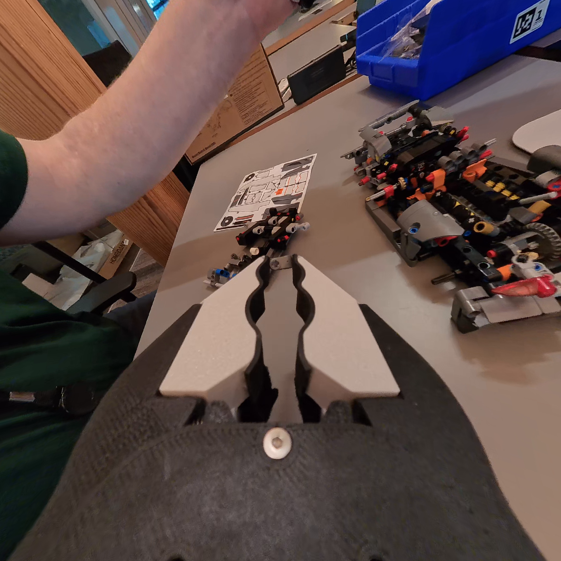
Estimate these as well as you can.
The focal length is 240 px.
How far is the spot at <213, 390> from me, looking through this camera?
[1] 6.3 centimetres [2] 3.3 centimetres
1
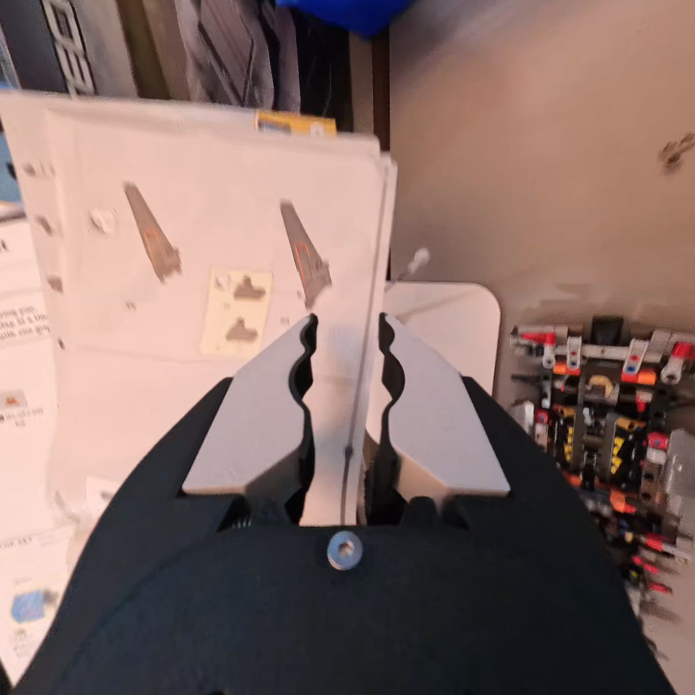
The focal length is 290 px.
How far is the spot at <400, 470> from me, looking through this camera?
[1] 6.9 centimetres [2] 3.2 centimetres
1
